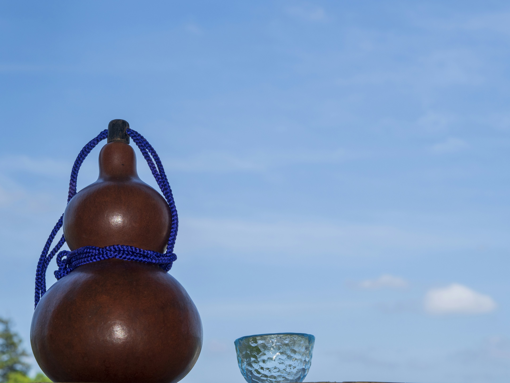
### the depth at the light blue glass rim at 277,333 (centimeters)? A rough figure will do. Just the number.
60

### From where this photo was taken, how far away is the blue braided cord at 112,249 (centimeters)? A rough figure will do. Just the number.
61

